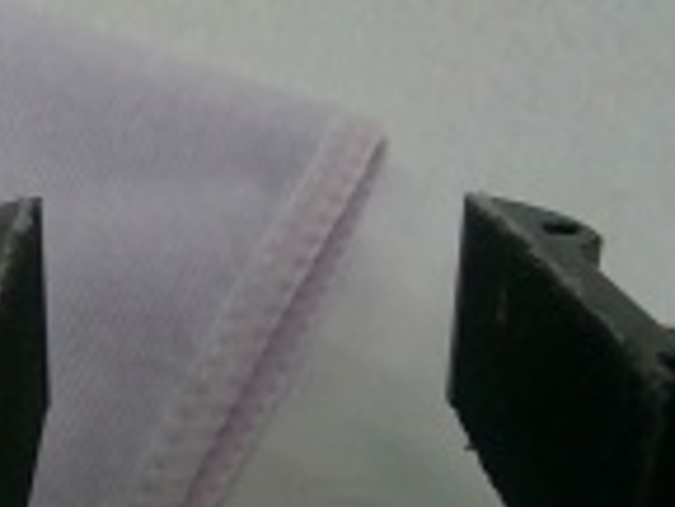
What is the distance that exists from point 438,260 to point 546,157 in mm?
22

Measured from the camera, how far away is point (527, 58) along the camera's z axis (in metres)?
0.153

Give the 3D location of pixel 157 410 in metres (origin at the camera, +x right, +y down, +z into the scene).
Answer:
(-0.019, 0.017, 0.107)

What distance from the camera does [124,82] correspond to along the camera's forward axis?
0.483 ft

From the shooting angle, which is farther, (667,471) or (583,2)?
(583,2)

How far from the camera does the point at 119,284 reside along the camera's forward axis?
120mm

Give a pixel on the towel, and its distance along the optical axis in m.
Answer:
(316, 185), 0.133 m

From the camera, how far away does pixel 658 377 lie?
74mm

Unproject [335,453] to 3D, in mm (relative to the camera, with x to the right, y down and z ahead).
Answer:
(-1, 23, 123)

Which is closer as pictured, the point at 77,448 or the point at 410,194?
the point at 77,448

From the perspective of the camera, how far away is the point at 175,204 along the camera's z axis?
0.128 metres

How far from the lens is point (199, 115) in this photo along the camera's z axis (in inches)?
5.47

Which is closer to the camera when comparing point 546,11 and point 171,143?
point 171,143

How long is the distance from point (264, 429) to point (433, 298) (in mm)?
28

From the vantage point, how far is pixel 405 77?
5.92 inches

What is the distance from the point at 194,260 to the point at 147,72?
0.040 metres

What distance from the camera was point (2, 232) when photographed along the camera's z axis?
8.8 centimetres

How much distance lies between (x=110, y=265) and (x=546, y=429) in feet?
0.190
